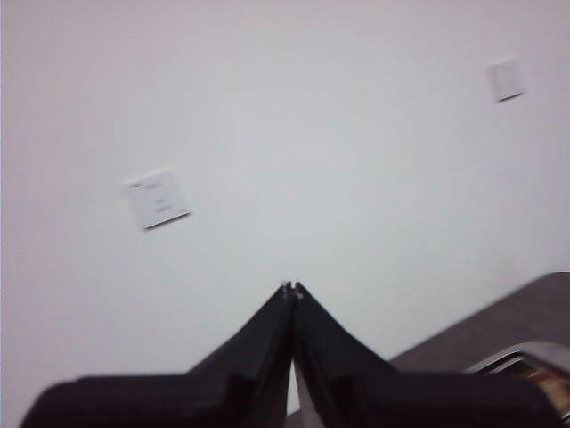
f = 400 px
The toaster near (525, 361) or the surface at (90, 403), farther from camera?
the toaster near (525, 361)
